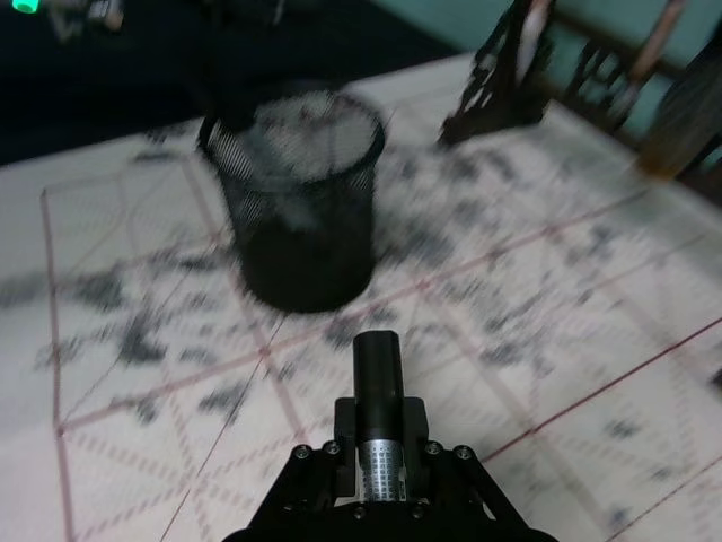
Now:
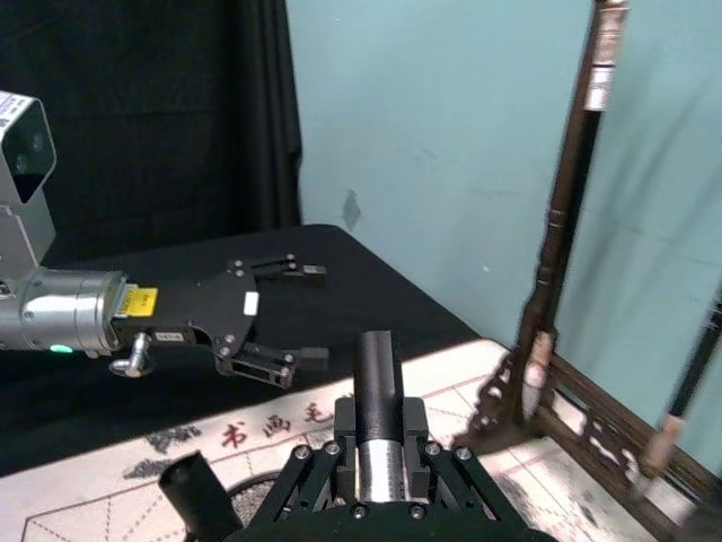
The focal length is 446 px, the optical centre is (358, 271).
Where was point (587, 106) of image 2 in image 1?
out of view
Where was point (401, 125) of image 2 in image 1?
out of view
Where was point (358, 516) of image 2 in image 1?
on the gripper
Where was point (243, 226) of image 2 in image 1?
out of view
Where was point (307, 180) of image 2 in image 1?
out of view
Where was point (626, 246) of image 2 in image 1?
out of view
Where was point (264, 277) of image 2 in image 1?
out of view
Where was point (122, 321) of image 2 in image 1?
out of view
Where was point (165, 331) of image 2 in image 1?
out of view
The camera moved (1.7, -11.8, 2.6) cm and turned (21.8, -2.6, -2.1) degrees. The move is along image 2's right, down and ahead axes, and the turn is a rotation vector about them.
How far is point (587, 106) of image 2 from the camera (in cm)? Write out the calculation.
Match in image 1: out of view, so can't triangulate
Depth by eye ≈ 22.9 cm
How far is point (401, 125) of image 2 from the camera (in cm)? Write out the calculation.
Match in image 1: out of view, so can't triangulate
Depth by eye ≈ 61.5 cm
